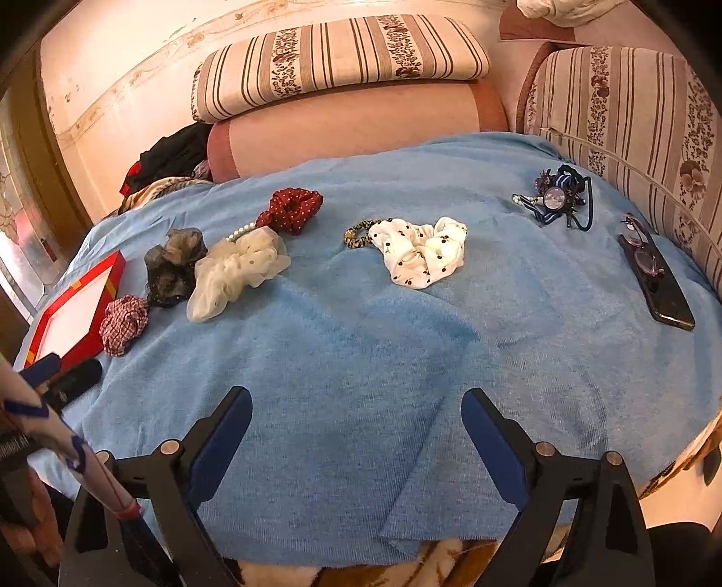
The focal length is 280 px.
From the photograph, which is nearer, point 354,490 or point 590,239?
point 354,490

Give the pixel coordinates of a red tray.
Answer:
(110, 275)

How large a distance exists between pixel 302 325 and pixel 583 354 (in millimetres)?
217

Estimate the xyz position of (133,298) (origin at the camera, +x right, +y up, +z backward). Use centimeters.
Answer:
(-26.6, 1.6, -25.1)

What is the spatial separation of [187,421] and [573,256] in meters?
0.382

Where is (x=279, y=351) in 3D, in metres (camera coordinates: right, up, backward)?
(-0.058, -0.030, -0.202)

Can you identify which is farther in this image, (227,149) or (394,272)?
(227,149)

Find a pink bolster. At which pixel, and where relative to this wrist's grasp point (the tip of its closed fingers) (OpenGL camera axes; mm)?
[356, 128], offset (-1, 461, -413)

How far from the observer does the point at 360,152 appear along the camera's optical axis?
0.577 metres

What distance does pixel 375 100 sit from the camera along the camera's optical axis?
503mm

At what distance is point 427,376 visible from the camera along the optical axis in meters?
0.169

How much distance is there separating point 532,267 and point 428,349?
135 millimetres

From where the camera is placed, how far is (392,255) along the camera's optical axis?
218 mm

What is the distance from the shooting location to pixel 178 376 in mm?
198

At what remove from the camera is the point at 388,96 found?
49.7 cm

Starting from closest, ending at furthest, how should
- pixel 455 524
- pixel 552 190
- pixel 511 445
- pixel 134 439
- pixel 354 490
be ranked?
pixel 511 445 < pixel 455 524 < pixel 354 490 < pixel 134 439 < pixel 552 190

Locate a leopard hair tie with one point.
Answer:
(354,230)

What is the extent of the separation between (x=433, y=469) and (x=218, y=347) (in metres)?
0.190

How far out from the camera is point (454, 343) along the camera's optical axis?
0.587ft

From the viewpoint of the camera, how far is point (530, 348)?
6.39 inches
